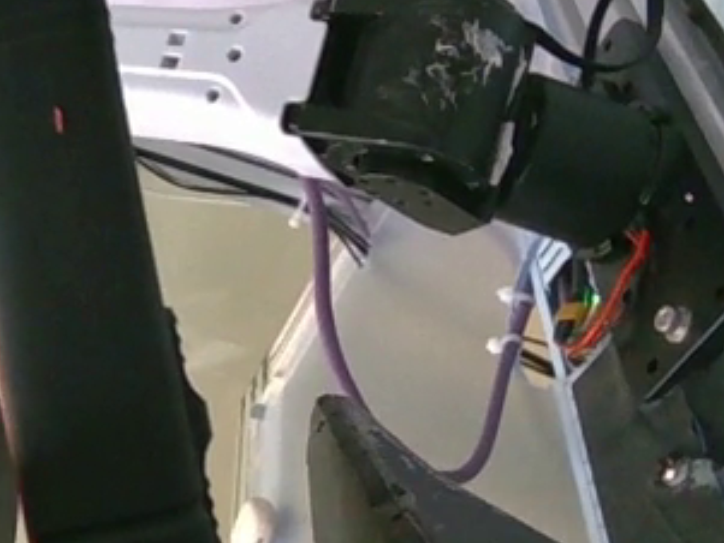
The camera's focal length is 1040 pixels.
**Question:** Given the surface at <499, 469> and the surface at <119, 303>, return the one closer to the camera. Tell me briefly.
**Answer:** Going with the surface at <119, 303>.

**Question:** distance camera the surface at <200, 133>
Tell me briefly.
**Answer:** Looks like 435 mm.

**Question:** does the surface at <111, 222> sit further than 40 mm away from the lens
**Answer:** yes

